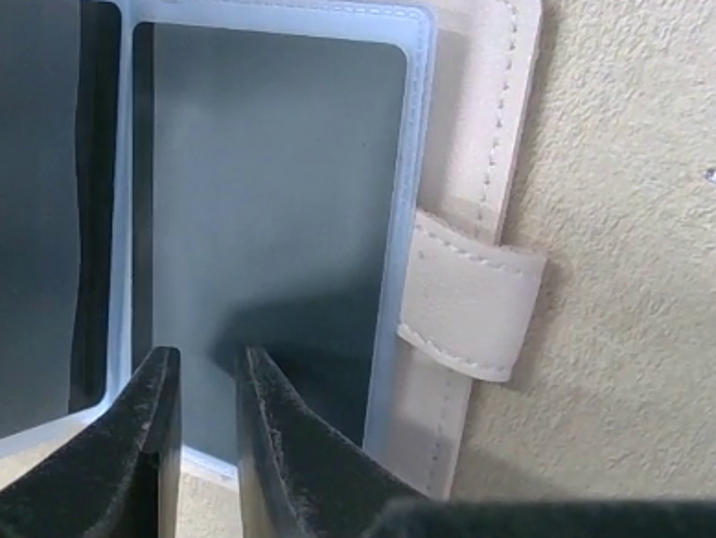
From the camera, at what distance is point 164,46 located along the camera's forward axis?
0.467 feet

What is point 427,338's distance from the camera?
138 millimetres

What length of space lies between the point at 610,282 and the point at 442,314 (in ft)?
0.084

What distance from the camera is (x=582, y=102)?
0.423 feet

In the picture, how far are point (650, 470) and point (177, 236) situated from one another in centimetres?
9.1

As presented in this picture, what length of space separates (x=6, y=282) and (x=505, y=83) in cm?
9.2

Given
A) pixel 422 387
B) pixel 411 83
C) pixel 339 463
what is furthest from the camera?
pixel 422 387

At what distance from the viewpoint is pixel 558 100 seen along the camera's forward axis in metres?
0.130

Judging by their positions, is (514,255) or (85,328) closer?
(514,255)

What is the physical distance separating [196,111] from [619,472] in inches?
3.71

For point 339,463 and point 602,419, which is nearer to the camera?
point 339,463

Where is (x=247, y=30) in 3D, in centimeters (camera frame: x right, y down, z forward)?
(-1.9, -4.0, 13.5)

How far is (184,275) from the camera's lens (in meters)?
0.153

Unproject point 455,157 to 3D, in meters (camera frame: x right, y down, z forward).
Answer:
(0.015, -0.018, 0.134)

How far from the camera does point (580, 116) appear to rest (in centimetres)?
12.9

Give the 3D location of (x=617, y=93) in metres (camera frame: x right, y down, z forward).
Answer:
(0.038, -0.026, 0.127)

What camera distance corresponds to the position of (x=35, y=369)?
150mm

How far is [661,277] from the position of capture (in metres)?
0.130

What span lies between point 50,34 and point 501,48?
0.075 m

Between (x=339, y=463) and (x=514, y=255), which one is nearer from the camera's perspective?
(x=339, y=463)

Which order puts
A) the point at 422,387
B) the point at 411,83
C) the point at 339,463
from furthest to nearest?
the point at 422,387, the point at 411,83, the point at 339,463

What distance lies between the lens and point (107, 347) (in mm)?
166

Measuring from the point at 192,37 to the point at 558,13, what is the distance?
6.0 cm
